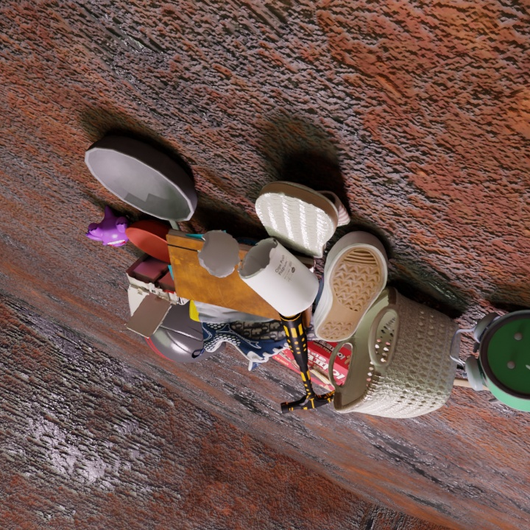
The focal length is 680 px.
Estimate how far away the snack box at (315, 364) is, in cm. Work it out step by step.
Edge pixels: (272, 359), (348, 367)
Physical size across the line of sight ≈ 14.5 cm
Size in the image = sqrt((348 - 272)^2 + (367 - 359)^2) = 76 px
Distance = focal length * physical size / size in the image = 680 * 14.5 / 76 = 129.7 cm
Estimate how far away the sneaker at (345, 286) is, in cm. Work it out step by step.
Edge pixels: (363, 231), (336, 342)
Physical size across the line of sight ≈ 16.4 cm
Size in the image = sqrt((363 - 336)^2 + (342 - 231)^2) = 114 px
Distance = focal length * physical size / size in the image = 680 * 16.4 / 114 = 97.8 cm
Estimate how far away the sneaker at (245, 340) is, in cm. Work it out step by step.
Edge pixels: (190, 311), (285, 334)
Physical size across the line of sight ≈ 17.2 cm
Size in the image = sqrt((285 - 190)^2 + (334 - 311)^2) = 98 px
Distance = focal length * physical size / size in the image = 680 * 17.2 / 98 = 119.3 cm
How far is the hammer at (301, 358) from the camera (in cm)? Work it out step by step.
Edge pixels: (301, 313), (300, 409)
Physical size across the line of sight ≈ 16.6 cm
Size in the image = sqrt((301 - 300)^2 + (409 - 313)^2) = 96 px
Distance = focal length * physical size / size in the image = 680 * 16.6 / 96 = 117.6 cm
